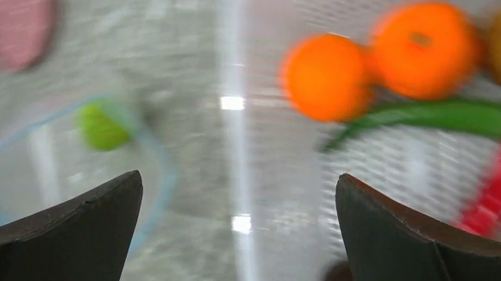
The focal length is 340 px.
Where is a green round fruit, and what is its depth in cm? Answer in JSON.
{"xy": [104, 127], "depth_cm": 42.9}
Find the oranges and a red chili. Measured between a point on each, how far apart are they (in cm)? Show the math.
Oranges: at (328, 77), depth ~ 26.9 cm
Red chili: at (493, 194), depth ~ 25.8 cm
Offset across the image ~ 15.6 cm
Depth offset = 26.9 - 25.8 = 1.1 cm
Total distance = sqrt(offset across the image**2 + depth offset**2) = sqrt(15.6**2 + 1.1**2) = 15.6 cm
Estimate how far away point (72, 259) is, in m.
0.092
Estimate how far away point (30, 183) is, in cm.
59.5
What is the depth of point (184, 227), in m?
0.438
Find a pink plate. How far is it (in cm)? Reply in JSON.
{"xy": [17, 7], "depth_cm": 56.9}
